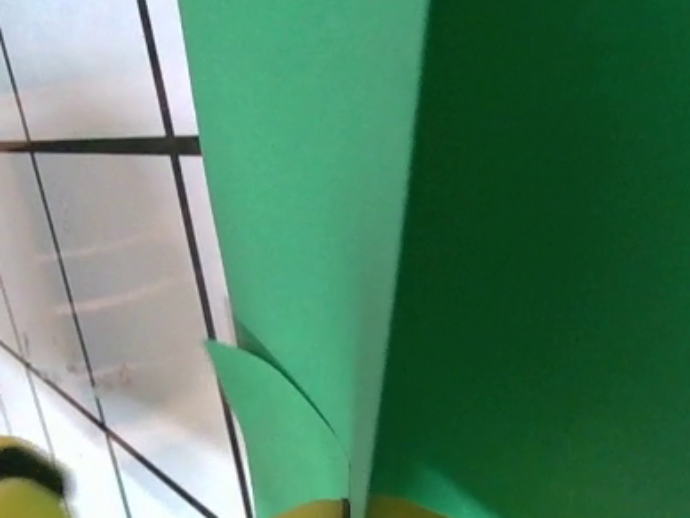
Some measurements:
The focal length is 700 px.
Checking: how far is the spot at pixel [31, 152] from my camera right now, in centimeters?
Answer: 22.0 centimeters, roughly.
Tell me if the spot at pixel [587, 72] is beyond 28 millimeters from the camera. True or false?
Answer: True.
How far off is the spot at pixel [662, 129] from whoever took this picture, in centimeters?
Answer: About 6.4 centimeters from the camera.
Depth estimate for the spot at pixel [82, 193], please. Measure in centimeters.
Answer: 19.4 centimeters, roughly.
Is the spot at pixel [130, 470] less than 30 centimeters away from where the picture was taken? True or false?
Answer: True.
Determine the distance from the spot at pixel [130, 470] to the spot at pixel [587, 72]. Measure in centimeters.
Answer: approx 21.5 centimeters
